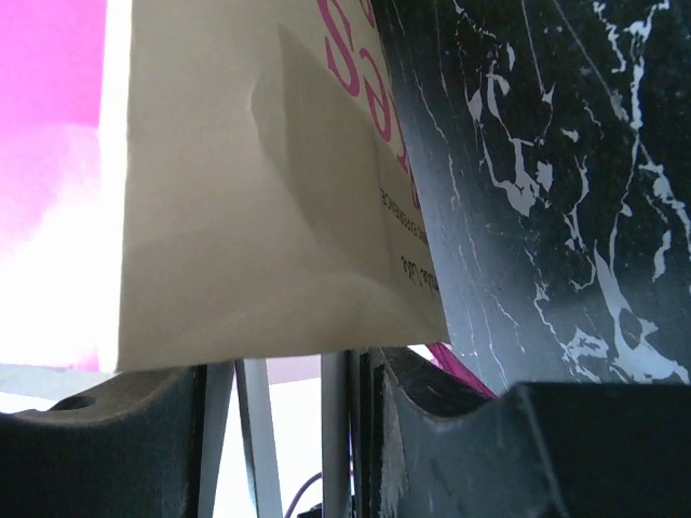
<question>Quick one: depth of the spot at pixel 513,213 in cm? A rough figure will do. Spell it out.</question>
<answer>Fourteen centimetres.</answer>
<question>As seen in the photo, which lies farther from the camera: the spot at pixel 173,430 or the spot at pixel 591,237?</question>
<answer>The spot at pixel 591,237.</answer>
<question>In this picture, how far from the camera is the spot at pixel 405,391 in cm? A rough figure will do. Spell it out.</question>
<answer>Eight centimetres.</answer>
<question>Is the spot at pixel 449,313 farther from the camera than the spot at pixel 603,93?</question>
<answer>Yes.</answer>
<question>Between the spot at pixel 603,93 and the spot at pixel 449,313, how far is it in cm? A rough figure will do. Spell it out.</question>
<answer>Fifteen centimetres.</answer>
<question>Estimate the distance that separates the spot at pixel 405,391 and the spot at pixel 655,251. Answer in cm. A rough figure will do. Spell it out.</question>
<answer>Six centimetres.</answer>
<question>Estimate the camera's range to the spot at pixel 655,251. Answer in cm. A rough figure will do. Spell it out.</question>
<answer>Ten centimetres.</answer>
